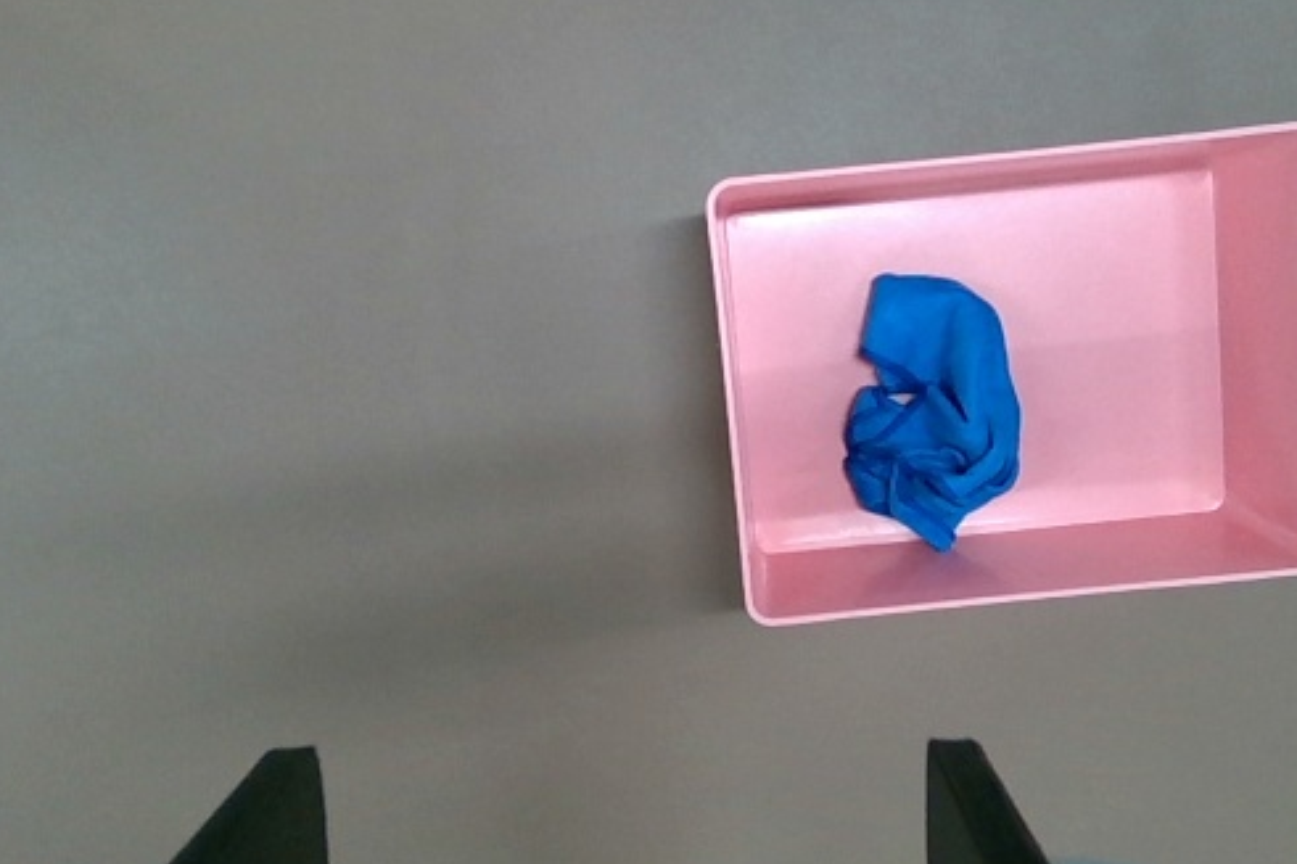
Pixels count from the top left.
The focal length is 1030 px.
**Compared to the cloth at pixel (936, 426), does the pink bin at pixel (1153, 268) lie to the left or the right in this wrist-camera image?**
right

**Would the gripper, opening to 40mm, be wide enough for the cloth at pixel (936, 426)?**
no

**Vertically in the image, from the cloth at pixel (936, 426) to the pink bin at pixel (1153, 268): up or down?**
up

